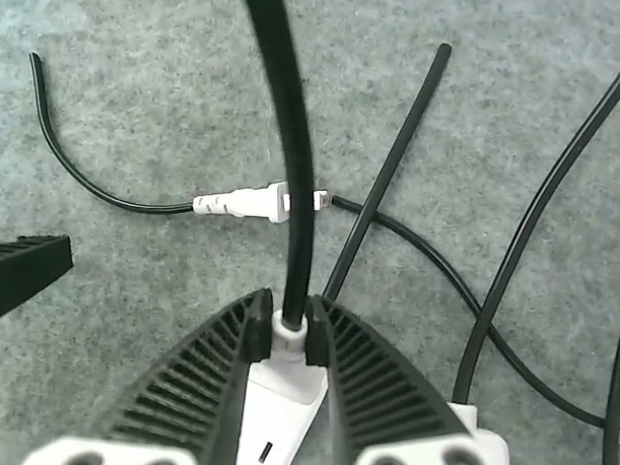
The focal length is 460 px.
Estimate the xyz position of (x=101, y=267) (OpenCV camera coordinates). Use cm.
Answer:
(-8.8, 1.5, 19.5)

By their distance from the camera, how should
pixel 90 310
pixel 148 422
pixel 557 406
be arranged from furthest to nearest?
pixel 90 310 > pixel 557 406 > pixel 148 422

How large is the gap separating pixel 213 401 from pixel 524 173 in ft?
0.50

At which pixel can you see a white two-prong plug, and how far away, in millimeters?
(288, 333), 126 millimeters

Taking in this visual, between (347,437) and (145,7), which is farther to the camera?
(145,7)

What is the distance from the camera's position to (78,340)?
190 mm

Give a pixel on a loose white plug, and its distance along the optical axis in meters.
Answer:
[242,202], 0.179 meters

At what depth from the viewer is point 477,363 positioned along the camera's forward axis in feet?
0.56

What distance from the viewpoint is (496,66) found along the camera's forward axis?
0.20 metres

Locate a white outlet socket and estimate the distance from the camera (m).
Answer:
[279,405], 0.170 m

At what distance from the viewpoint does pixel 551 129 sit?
0.614 ft

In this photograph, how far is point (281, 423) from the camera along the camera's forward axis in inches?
6.67

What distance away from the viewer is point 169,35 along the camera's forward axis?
217 mm

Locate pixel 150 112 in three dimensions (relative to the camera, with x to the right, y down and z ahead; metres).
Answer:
(-0.072, -0.055, 0.209)

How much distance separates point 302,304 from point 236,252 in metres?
0.07

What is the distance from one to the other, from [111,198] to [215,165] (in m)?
0.05

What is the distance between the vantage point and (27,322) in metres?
0.19

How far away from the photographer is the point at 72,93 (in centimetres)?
21.6

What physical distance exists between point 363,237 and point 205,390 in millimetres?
106

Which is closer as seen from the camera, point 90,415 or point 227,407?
point 227,407
